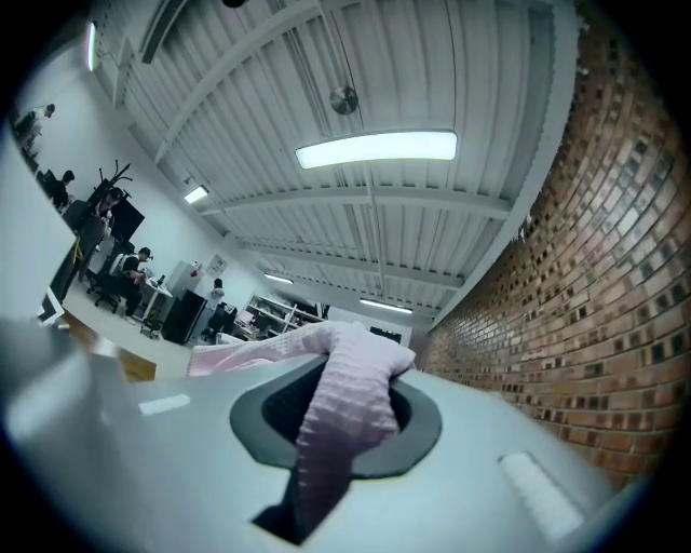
Looking through the camera, the surface at [288, 398] is about 6.4cm away.
The distance from the camera to the surface at [251, 377] is 6.3cm.
The picture puts the surface at [283, 380] at a depth of 6.5cm.
Seen from the camera, the surface at [248, 391] lies at a depth of 5.3cm.
The 3D distance between the surface at [280, 387] and the surface at [254, 382] comes to 1.2cm.
Along the camera's viewing axis, the surface at [270, 402] is 5.4cm out.
From where the picture was taken, the surface at [280, 387] is about 6.1cm away.
